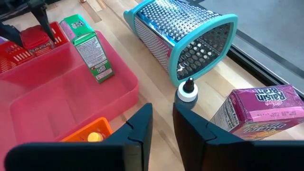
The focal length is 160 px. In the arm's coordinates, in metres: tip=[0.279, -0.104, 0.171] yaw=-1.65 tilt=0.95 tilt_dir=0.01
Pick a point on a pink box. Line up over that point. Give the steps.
Pink box: at (258, 111)
Going straight down, the gripper lands at: (169, 154)
Error right in the image: about 0.099 m
Error up in the image: about 0.022 m
Image right, in the arm's axes = (cos(yaw), sin(yaw)) = (cos(-1.65), sin(-1.65)) = (-0.079, -0.997)
Image up, in the arm's axes = (-sin(yaw), cos(yaw)) = (0.997, -0.079)
Move = error right * image right + error up * image up = 0.099 * (-0.079, -0.997) + 0.022 * (0.997, -0.079) = (0.014, -0.100) m
Goal = tip + move = (0.279, -0.104) + (0.014, -0.100) = (0.293, -0.204) m
Distance to move = sqrt(0.014^2 + (-0.100)^2) = 0.101 m
Lined up before the move (within 0.02 m)? 0.101 >= 0.02, so no
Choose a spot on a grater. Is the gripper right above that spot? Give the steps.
Grater: at (185, 32)
Going straight down, the gripper lands at: (169, 154)
Error right in the image: about 0.036 m
Error up in the image: about 0.161 m
Image right, in the arm's axes = (cos(yaw), sin(yaw)) = (cos(-1.65), sin(-1.65)) = (-0.079, -0.997)
Image up, in the arm's axes = (-sin(yaw), cos(yaw)) = (0.997, -0.079)
Move = error right * image right + error up * image up = 0.036 * (-0.079, -0.997) + 0.161 * (0.997, -0.079) = (0.158, -0.049) m
Goal = tip + move = (0.279, -0.104) + (0.158, -0.049) = (0.437, -0.153) m
Distance to move = sqrt(0.158^2 + (-0.049)^2) = 0.165 m
Lined up (within 0.02 m)? 0.165 >= 0.02, so no
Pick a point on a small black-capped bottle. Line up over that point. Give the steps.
Small black-capped bottle: at (186, 92)
Going straight down, the gripper lands at: (169, 154)
Error right in the image: about 0.029 m
Error up in the image: about 0.063 m
Image right, in the arm's axes = (cos(yaw), sin(yaw)) = (cos(-1.65), sin(-1.65)) = (-0.079, -0.997)
Image up, in the arm's axes = (-sin(yaw), cos(yaw)) = (0.997, -0.079)
Move = error right * image right + error up * image up = 0.029 * (-0.079, -0.997) + 0.063 * (0.997, -0.079) = (0.061, -0.034) m
Goal = tip + move = (0.279, -0.104) + (0.061, -0.034) = (0.340, -0.138) m
Distance to move = sqrt(0.061^2 + (-0.034)^2) = 0.070 m
Lined up before the move (within 0.02 m)? 0.070 >= 0.02, so no
